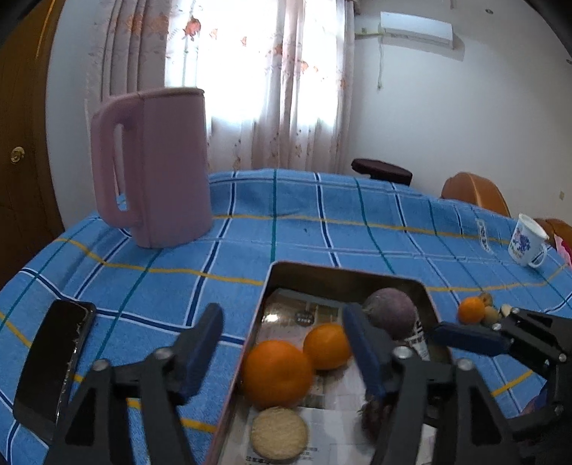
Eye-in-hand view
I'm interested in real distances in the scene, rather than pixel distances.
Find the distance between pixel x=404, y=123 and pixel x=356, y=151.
Around 25.8 in.
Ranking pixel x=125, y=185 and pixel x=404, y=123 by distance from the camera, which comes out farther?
Pixel x=404, y=123.
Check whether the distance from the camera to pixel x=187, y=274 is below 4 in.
No.
